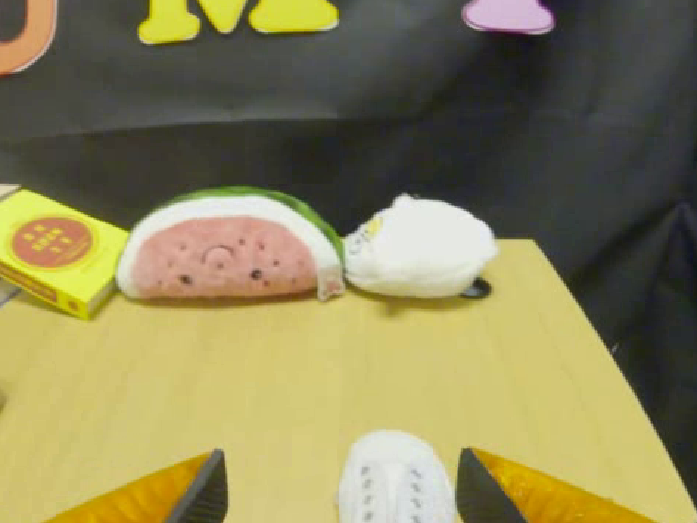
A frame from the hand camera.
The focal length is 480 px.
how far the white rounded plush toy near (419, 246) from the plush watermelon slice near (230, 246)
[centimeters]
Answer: Just about 22.6cm.
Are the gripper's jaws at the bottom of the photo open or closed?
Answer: The gripper's jaws are open, with a clear gap between them.
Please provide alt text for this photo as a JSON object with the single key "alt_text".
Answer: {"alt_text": "A tabletop with soft toys and a yellow box in front of a dark backdrop, viewed from behind a two-fingered gripper."}
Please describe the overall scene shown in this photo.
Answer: A light wooden tabletop stands before a black backdrop decorated with colourful shapes resembling letters. A yellow box with a red emblem, a watermelon-slice plush and a rounded white soft item are arranged towards the back. In the foreground, a white object with grey markings lies between two orange and black gripper fingers.
